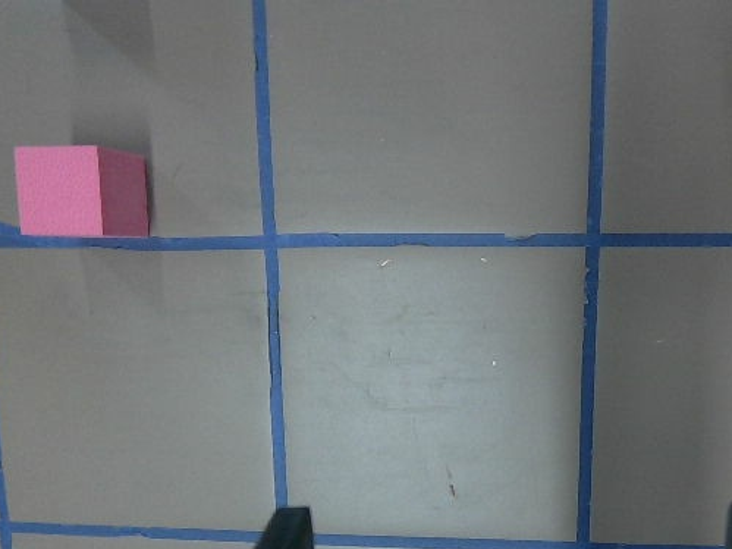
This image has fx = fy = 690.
> Suppose the left side of the image were blacked out. Would the pinkish-red block @ [78, 191] be hidden?
yes
> Compared with panning right, does panning the camera left carry less or more chance of the pinkish-red block @ [78, 191] blocking the middle of the view?
more
